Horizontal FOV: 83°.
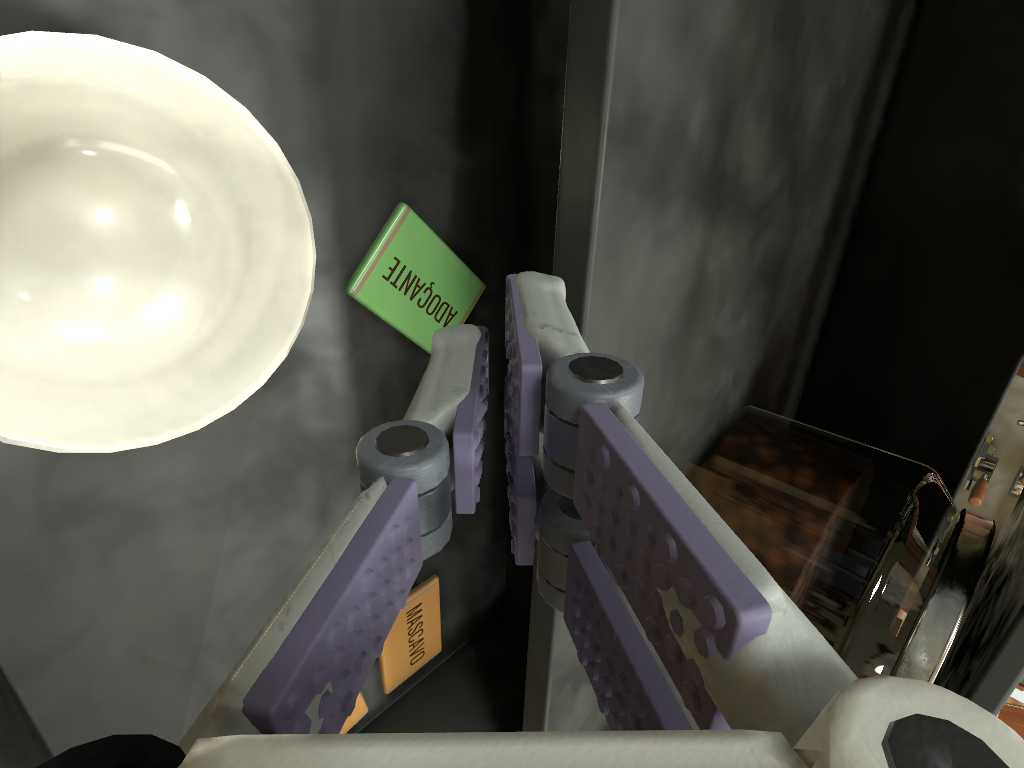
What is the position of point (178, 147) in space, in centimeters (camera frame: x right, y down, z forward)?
(-8.5, -6.0, 14.9)

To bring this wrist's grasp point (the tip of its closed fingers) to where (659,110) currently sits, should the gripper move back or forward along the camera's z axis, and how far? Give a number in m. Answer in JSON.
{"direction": "forward", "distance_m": 0.026}

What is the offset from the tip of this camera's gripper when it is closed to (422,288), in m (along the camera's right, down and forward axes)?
(-0.032, -0.040, 0.103)

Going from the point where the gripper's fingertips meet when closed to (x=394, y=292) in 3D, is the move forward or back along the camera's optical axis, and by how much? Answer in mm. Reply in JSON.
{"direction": "forward", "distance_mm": 93}

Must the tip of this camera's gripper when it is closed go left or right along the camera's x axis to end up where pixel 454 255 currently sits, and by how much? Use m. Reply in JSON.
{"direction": "left", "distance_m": 0.020}

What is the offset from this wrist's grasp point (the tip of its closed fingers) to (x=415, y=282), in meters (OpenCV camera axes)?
(-0.035, -0.041, 0.099)

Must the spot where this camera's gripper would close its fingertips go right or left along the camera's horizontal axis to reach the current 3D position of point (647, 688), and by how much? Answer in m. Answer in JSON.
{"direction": "right", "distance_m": 0.020}

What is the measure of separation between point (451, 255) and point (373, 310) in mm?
41

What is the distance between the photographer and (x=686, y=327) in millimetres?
218

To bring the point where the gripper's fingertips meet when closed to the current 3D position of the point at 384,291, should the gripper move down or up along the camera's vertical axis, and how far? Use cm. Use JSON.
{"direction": "up", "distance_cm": 3.6}

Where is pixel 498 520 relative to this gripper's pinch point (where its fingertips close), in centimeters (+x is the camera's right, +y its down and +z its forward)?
(-0.5, 7.9, 21.3)

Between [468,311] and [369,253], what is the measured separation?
5.8 centimetres

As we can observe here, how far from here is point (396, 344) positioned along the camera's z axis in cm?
24.0

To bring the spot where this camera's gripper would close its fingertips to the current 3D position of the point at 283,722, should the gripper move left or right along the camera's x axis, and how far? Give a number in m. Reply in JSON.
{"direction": "left", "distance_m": 0.019}

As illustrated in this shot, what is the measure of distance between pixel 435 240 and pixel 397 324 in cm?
3.6

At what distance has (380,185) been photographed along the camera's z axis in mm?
209

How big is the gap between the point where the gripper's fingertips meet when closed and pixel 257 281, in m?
0.085

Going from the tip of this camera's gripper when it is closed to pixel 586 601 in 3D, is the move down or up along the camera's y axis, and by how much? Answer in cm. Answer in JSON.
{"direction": "down", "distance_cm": 3.1}

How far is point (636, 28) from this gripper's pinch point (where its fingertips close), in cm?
9.2

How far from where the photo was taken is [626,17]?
0.134 meters
